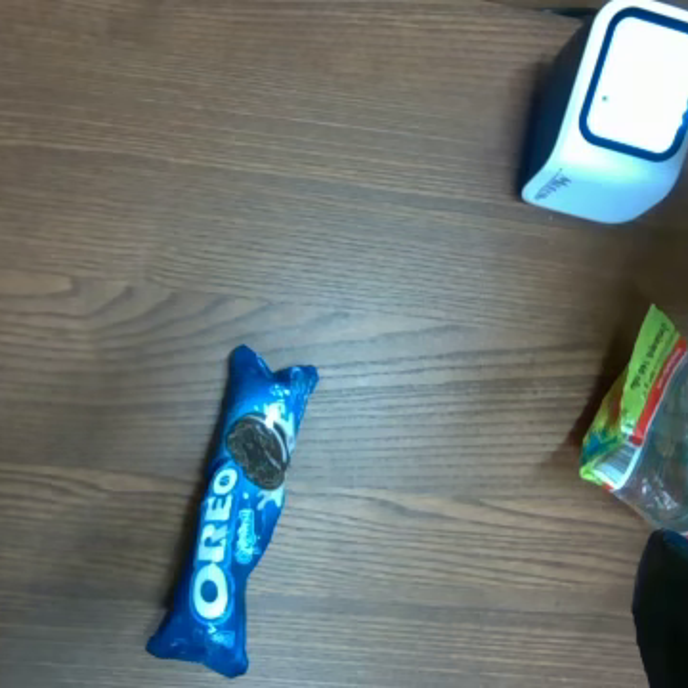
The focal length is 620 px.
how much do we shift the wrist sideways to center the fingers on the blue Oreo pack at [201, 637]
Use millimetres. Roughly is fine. left 56
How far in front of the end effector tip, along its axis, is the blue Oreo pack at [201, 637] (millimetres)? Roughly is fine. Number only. 177
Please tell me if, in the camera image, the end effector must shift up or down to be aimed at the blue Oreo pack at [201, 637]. down
